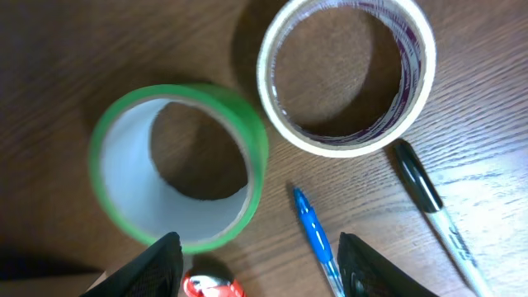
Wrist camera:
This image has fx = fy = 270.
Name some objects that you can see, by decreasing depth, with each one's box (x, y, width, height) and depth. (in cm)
- blue pen: [294, 187, 51, 110]; 18.2 cm
- black marker pen: [394, 139, 99, 158]; 16.5 cm
- green tape roll: [88, 84, 181, 169]; 15.1 cm
- white tape roll: [257, 0, 179, 158]; 13.2 cm

